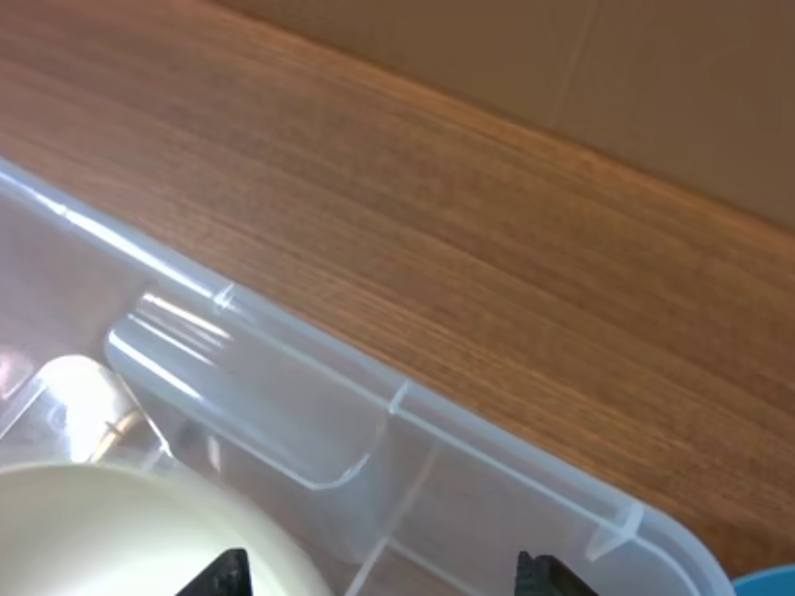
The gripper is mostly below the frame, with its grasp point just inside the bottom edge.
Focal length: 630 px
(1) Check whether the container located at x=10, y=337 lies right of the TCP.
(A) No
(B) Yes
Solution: A
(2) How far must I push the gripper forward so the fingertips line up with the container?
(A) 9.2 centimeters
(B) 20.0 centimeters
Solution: B
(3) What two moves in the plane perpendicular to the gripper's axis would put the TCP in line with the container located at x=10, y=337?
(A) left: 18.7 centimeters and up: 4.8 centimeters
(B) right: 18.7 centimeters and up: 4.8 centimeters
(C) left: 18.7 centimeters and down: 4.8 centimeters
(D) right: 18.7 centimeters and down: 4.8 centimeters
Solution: C
